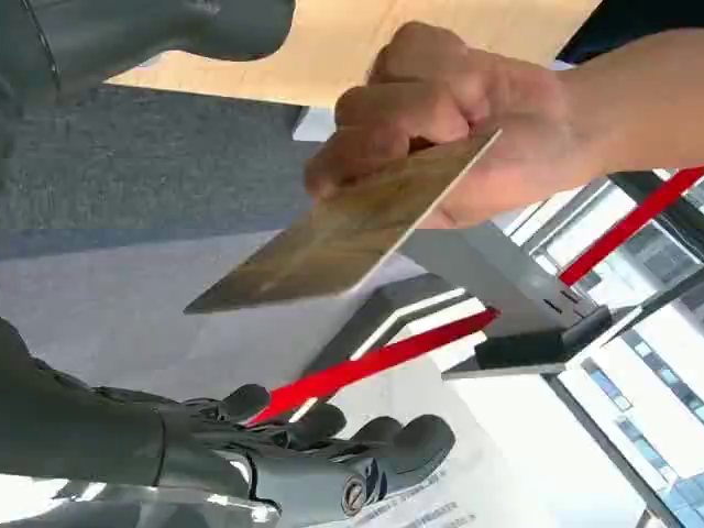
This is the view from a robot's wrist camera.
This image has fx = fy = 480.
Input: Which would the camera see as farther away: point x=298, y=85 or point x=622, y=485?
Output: Of point x=298, y=85 and point x=622, y=485, the one sitting further away is point x=622, y=485.
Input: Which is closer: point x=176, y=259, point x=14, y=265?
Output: In the comparison between point x=176, y=259 and point x=14, y=265, the closer to the camera is point x=14, y=265.
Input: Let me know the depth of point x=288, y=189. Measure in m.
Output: The camera's distance to point x=288, y=189 comes out to 1.75m.
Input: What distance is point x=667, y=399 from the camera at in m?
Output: The camera's distance to point x=667, y=399 comes out to 3.32m.
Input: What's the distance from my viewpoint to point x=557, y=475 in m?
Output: The camera sees point x=557, y=475 at a depth of 3.03m.
